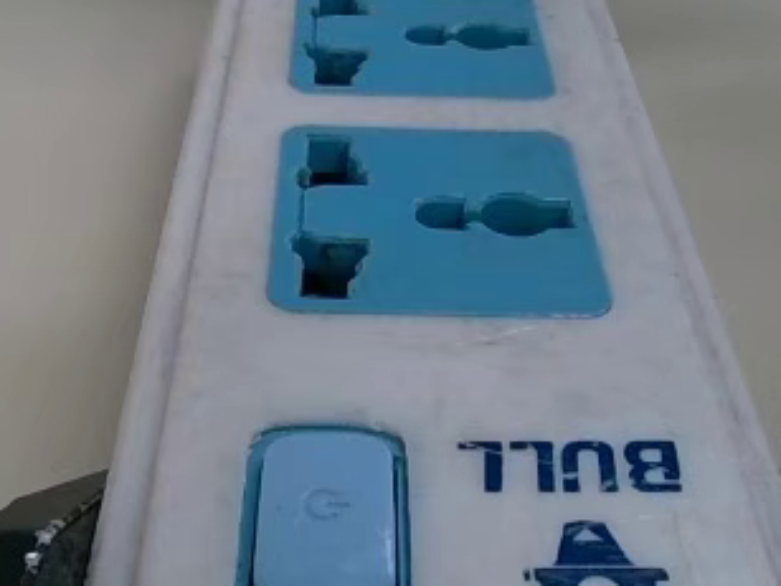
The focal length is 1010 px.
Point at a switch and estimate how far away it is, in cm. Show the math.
Position in the image: (325, 490)
Endpoints: (257, 525), (397, 527)
Span in the image = √((397 - 257)² + (527 - 525)²) = 140 px
Physical span ≈ 1.1 cm
Depth = focal length × physical span / span in the image = 1010 × 1.1 / 140 = 7.9 cm
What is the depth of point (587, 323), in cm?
9.1
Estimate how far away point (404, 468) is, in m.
0.080
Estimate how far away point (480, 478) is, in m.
0.079
